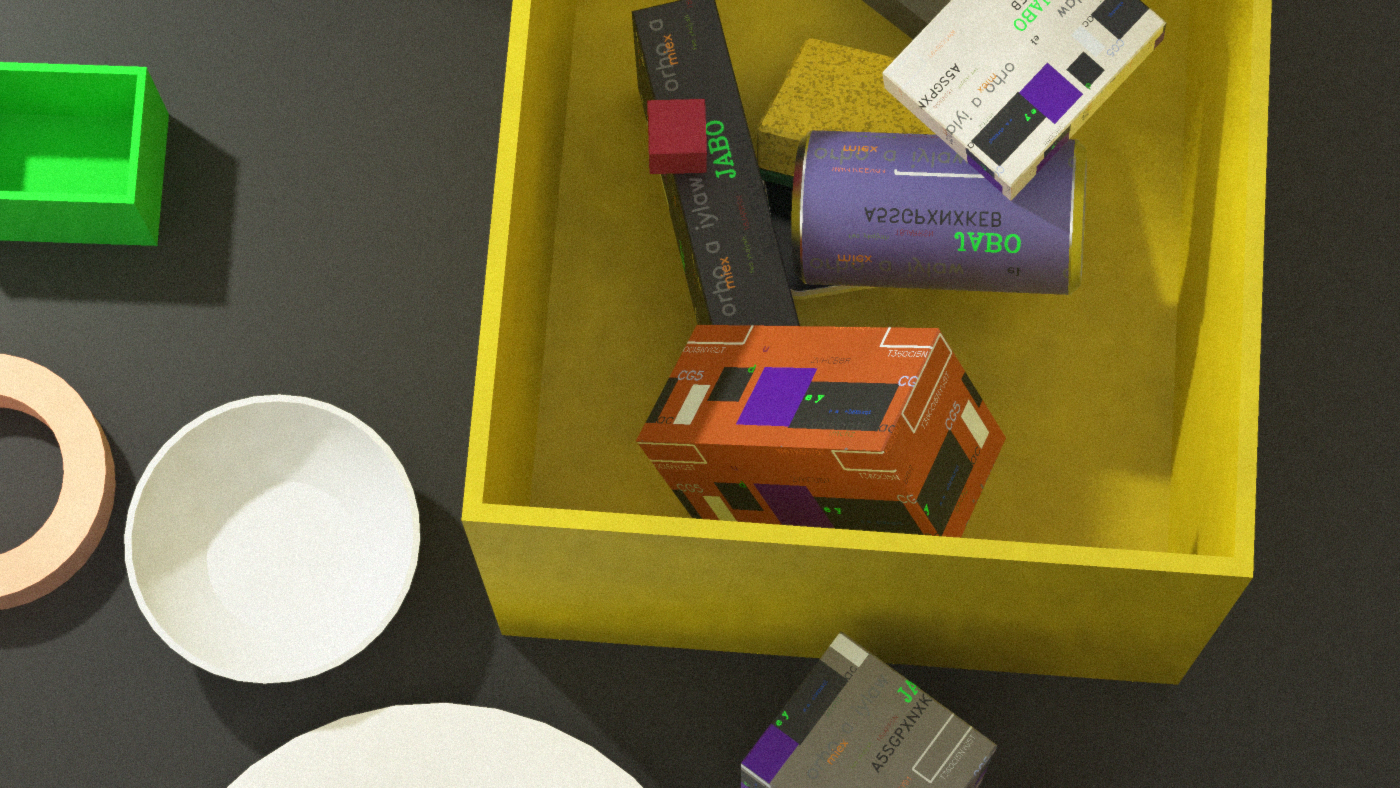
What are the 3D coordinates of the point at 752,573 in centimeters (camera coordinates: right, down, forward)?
(2.1, 7.1, 129.7)

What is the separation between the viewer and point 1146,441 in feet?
4.840

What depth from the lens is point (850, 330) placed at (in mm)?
1323

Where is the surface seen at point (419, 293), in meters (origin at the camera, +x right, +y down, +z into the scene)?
(-0.128, -0.046, 1.501)

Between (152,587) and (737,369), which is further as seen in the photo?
(152,587)

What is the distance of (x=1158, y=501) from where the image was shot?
1.468 meters

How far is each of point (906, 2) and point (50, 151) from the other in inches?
15.80

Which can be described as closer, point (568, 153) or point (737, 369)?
point (737, 369)

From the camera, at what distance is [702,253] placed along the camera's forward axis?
1403 millimetres

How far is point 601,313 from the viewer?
1494 mm

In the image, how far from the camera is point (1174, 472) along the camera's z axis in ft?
4.779

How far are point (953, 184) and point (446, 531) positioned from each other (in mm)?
283

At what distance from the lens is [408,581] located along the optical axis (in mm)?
1422

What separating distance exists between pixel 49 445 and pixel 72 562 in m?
0.062

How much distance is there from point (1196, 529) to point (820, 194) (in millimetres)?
210

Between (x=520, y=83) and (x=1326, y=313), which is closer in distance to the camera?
(x=520, y=83)

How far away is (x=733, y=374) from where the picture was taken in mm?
1338
